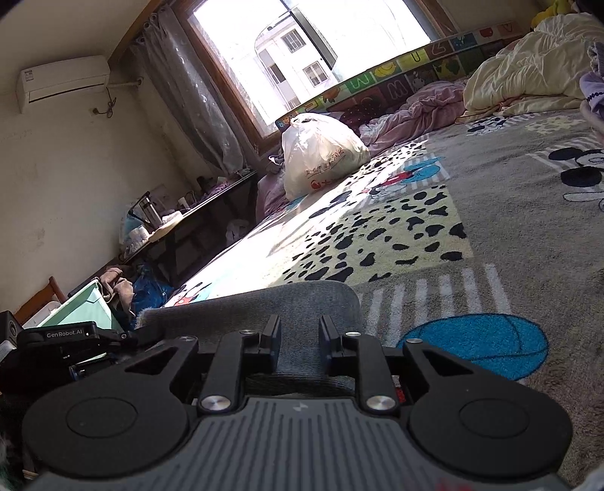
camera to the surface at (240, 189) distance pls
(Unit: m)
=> ~1.948 metres.
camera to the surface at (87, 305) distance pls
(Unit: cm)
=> ~92.9 centimetres.
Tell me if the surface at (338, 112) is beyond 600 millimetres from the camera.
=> Yes.
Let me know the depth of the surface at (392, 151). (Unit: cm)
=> ~96.1 centimetres.
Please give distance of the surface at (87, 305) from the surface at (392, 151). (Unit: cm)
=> ~137.8 centimetres.
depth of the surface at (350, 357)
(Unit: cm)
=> ~9.1 centimetres.
